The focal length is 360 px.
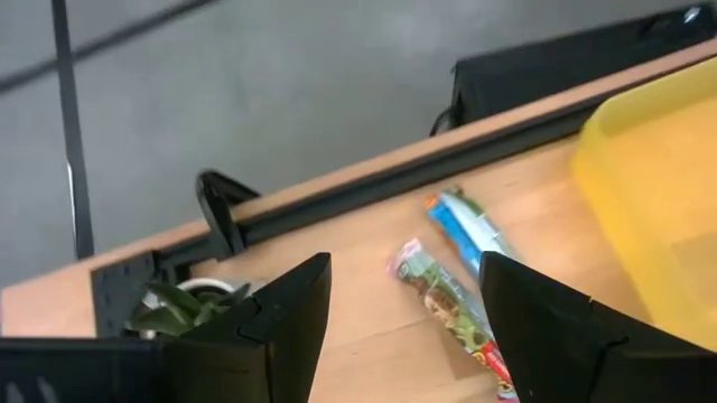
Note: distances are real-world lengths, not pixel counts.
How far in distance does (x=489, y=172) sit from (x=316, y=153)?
100.1 cm

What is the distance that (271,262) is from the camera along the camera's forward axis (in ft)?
0.985

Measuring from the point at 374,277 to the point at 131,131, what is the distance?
1.461 m

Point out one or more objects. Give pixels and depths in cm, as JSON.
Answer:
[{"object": "black rail", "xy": [370, 184], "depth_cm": 28.5}]

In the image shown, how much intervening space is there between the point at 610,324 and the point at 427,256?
19.9 centimetres

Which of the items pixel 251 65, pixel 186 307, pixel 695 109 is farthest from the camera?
pixel 251 65

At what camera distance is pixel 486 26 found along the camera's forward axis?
125.7 cm

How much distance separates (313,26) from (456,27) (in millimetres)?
527

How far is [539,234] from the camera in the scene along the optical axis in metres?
0.273

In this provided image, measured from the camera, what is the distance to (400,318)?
0.275 metres

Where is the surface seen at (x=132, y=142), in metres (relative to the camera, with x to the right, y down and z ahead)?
(-0.874, -0.240, 1.373)

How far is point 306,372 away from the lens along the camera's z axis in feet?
0.269

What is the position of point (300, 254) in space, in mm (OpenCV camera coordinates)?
(-50, 40, 297)

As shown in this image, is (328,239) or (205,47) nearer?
(328,239)

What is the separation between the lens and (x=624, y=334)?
0.194ft

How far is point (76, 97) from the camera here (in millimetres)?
1463

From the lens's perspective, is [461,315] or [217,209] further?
[217,209]

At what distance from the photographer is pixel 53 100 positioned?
1481 mm
